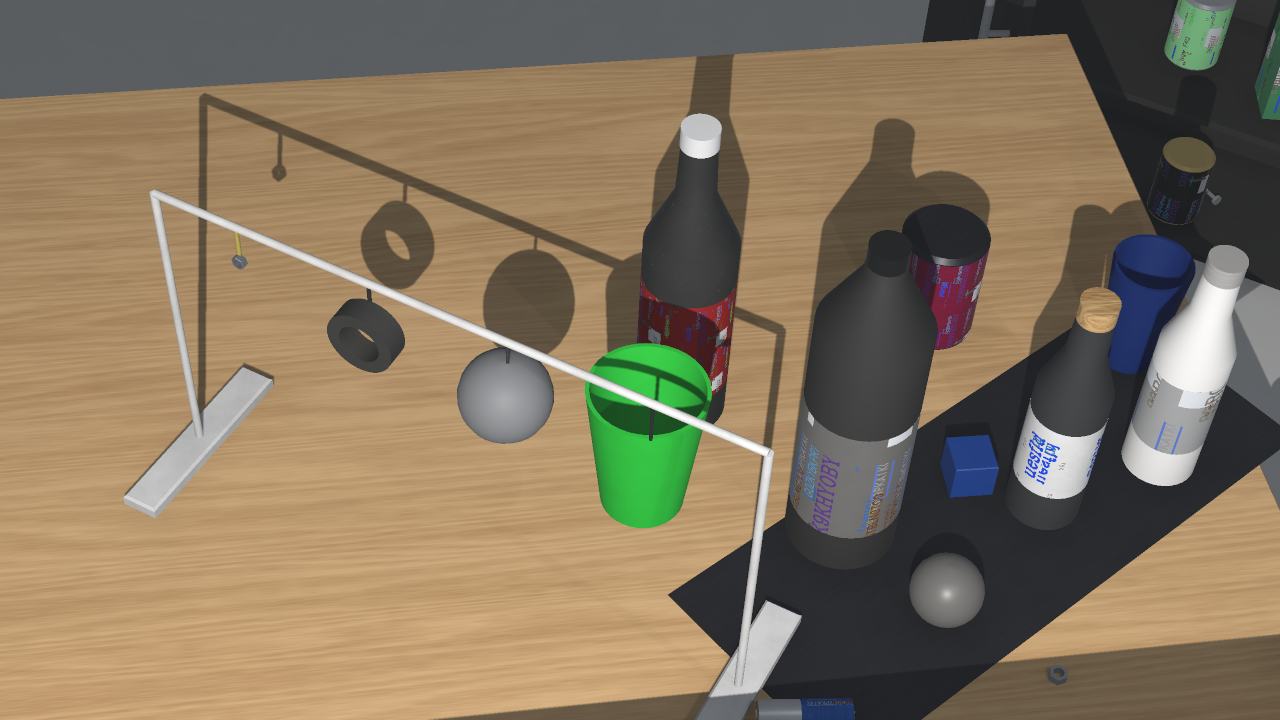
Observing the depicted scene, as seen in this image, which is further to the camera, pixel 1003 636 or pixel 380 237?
pixel 380 237

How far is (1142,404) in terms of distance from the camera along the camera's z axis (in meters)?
1.617

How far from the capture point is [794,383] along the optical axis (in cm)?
171.4

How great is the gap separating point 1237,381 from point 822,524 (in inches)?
53.65

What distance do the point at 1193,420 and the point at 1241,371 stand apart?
3.989 feet

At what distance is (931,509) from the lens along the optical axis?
162.8 centimetres

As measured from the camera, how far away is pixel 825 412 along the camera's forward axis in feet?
4.810

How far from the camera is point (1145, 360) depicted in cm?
172.4

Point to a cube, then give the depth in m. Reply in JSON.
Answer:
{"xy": [969, 466], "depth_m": 1.614}

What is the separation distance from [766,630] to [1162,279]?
477 mm

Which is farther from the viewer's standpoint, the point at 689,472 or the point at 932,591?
the point at 932,591

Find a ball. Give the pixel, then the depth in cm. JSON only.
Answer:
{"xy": [947, 590], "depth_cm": 151.1}

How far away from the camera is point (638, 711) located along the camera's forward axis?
1.489 metres

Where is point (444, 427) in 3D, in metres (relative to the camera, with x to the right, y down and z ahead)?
(-0.161, 0.055, 1.666)

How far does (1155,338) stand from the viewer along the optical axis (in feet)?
5.578

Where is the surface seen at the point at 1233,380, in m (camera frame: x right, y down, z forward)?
(0.801, 0.028, 2.736)

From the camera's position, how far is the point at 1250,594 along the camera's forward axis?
1.583m

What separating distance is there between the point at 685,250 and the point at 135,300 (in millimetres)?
521
